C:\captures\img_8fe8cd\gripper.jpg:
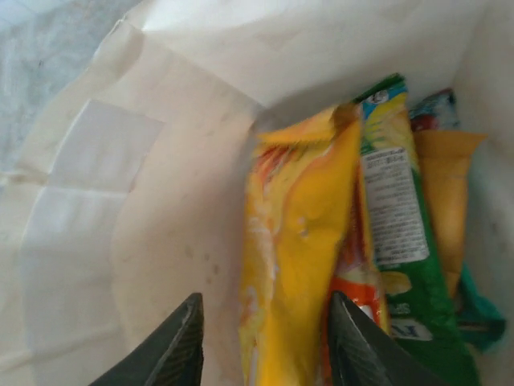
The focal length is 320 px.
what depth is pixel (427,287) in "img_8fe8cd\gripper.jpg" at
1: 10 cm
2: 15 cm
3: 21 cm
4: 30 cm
2: 15 cm
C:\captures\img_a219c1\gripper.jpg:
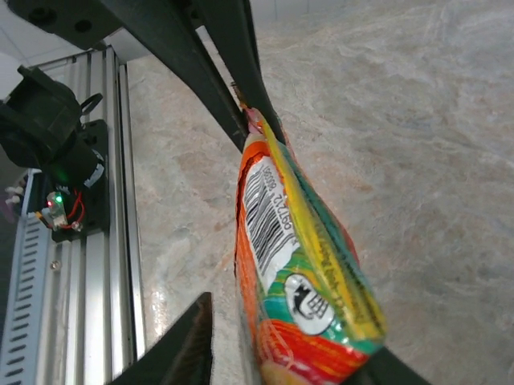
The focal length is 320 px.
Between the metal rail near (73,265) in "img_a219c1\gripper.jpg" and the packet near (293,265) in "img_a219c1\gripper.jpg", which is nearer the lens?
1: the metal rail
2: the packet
2: the packet
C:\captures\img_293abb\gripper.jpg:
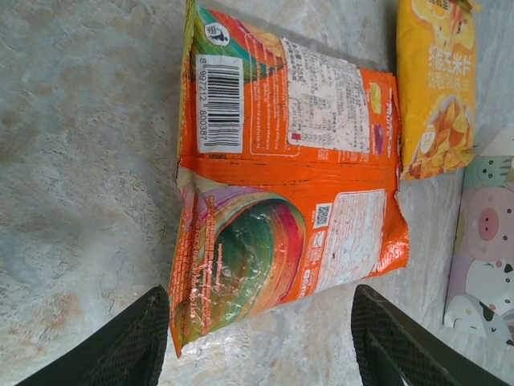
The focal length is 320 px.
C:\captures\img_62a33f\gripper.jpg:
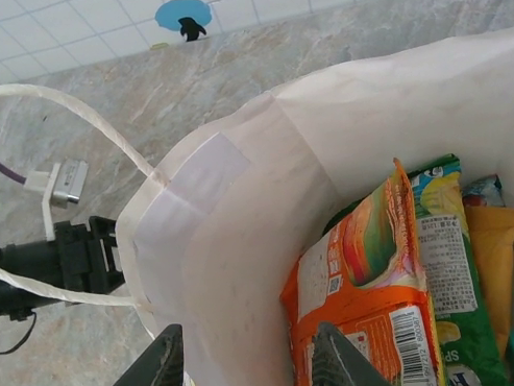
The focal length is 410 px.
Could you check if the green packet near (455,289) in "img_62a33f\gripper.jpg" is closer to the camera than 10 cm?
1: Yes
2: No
2: No
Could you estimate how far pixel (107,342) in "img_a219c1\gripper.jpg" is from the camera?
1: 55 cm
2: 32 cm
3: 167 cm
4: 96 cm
2: 32 cm
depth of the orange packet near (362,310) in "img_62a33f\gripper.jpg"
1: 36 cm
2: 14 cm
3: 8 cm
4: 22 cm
4: 22 cm
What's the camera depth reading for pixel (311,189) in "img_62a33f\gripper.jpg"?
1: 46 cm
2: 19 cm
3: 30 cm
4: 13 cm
3: 30 cm
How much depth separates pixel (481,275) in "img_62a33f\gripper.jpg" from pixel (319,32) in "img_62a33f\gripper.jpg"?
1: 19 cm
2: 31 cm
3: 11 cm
2: 31 cm
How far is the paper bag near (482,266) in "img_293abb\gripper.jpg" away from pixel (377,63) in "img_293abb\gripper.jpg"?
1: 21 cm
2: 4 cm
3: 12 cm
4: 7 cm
1: 21 cm
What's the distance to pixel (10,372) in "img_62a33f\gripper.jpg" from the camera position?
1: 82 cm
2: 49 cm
2: 49 cm
